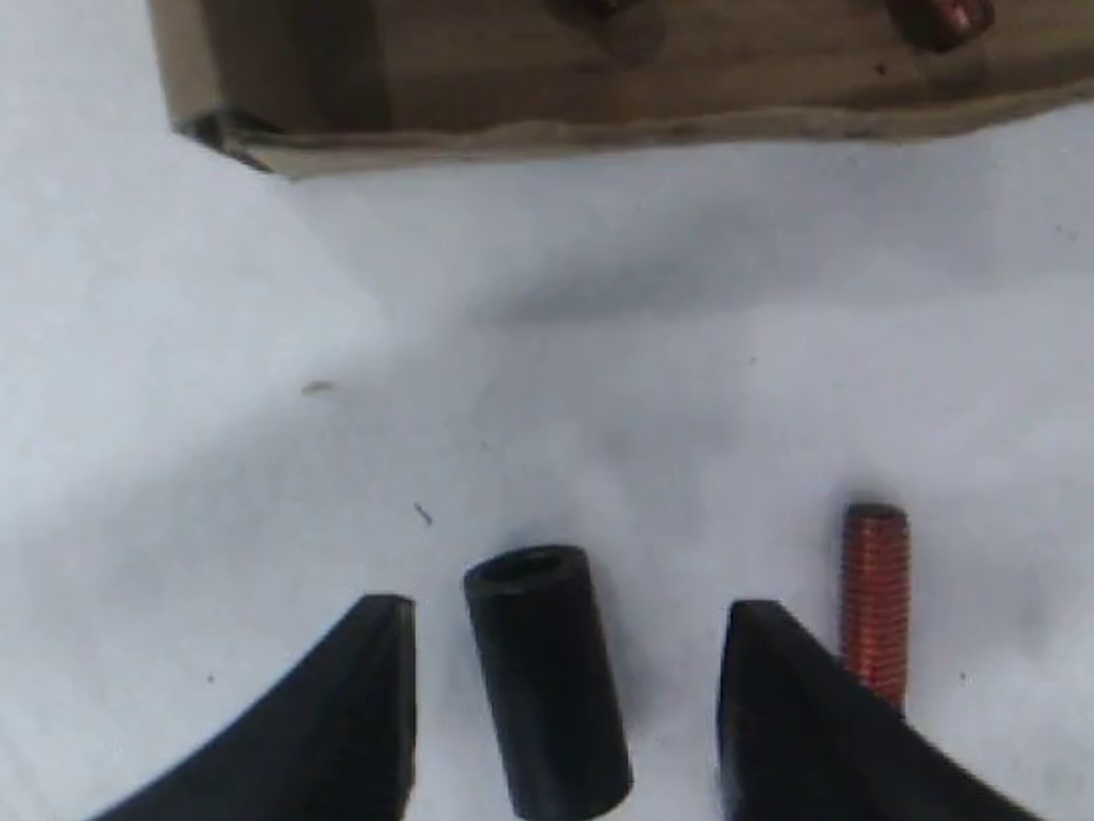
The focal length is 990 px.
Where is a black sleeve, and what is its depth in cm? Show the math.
Location: (549, 677)
Opposite edges: (488, 699), (611, 673)
Apparent size = √((611 − 488)² + (699 − 673)²) = 126 px
True size ≈ 1.8 cm
Distance = focal length × true size / apparent size = 990 × 1.8 / 126 = 14.1 cm
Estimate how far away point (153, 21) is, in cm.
9.9
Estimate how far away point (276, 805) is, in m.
0.072
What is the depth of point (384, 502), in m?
0.146
